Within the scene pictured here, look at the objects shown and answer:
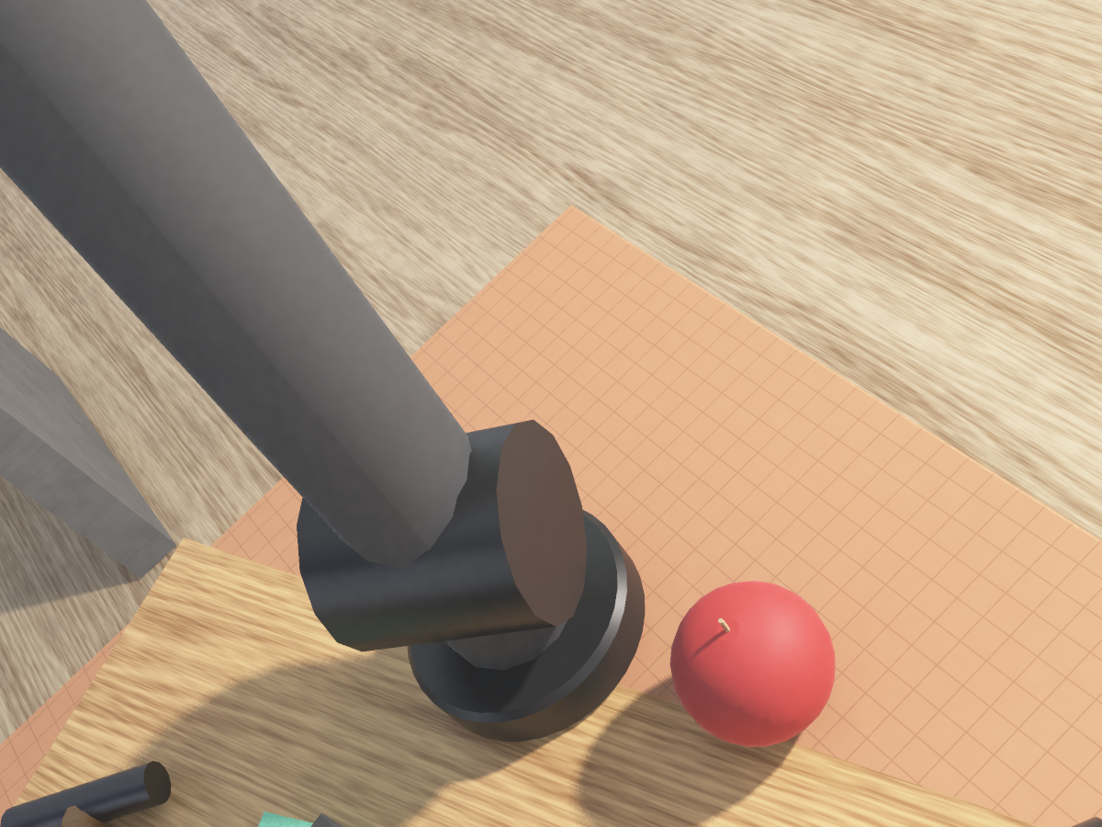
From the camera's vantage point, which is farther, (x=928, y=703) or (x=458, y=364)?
(x=458, y=364)

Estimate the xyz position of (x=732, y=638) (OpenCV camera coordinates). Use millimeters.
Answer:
(87, 108, 651)

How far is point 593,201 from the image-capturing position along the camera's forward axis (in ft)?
6.324

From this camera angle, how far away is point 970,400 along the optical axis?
4.847ft

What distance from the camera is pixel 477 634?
69.6 centimetres

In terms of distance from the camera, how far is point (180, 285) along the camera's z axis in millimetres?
534

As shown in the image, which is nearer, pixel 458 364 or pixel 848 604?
pixel 848 604

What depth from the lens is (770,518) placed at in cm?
77.2

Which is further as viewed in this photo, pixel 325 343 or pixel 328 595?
pixel 328 595

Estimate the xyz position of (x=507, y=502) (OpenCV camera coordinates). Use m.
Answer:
(-0.021, 0.043, 0.658)

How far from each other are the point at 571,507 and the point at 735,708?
0.144 meters

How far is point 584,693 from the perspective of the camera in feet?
2.404

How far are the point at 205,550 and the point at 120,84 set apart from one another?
0.528 metres

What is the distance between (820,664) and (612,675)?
0.435ft

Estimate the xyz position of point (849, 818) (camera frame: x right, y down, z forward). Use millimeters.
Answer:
(144, 195, 656)

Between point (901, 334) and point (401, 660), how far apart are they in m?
0.922

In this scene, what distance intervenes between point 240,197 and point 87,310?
6.319ft

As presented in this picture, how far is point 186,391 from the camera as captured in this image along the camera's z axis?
2.084 meters

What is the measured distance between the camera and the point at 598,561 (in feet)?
2.499

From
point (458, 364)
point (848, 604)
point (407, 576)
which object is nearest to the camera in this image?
point (407, 576)

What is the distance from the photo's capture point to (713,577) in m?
0.766

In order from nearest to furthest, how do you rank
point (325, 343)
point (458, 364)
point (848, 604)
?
point (325, 343), point (848, 604), point (458, 364)

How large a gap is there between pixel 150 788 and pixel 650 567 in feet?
1.103
